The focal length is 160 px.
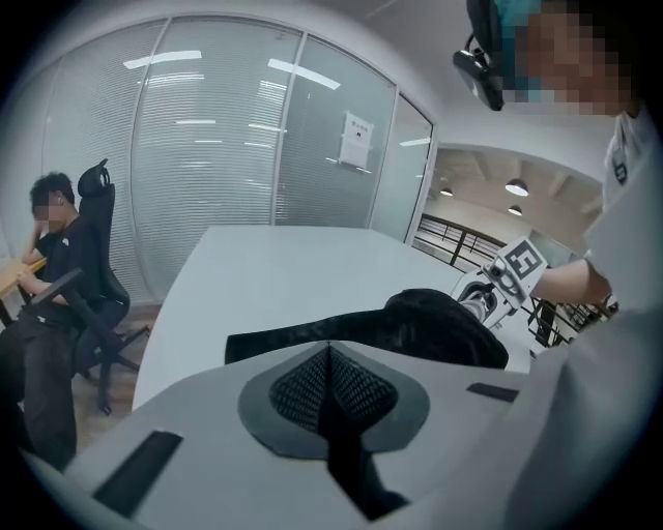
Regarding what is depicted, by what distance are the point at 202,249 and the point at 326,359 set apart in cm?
50.8

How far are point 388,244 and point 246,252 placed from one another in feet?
2.079

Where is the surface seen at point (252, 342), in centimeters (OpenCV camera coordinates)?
(-9.9, 10.6, 18.6)

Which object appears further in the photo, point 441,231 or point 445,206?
point 445,206

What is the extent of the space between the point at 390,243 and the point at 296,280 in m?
0.588

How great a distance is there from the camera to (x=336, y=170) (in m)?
1.212

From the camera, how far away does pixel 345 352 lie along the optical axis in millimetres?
90

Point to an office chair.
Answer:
(106, 244)

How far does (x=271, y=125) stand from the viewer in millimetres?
846

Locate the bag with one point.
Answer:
(414,327)

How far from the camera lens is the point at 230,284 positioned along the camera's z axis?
0.982ft

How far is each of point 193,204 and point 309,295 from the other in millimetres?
1104

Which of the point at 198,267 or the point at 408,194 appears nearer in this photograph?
the point at 198,267

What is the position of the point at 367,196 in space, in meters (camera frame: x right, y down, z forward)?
(0.414, -0.674, 1.472)

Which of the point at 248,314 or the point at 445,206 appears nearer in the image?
the point at 248,314

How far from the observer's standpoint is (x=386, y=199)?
1616 mm

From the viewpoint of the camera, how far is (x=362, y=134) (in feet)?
3.749

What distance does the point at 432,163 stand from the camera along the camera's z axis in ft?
5.444

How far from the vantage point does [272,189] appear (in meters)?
1.067
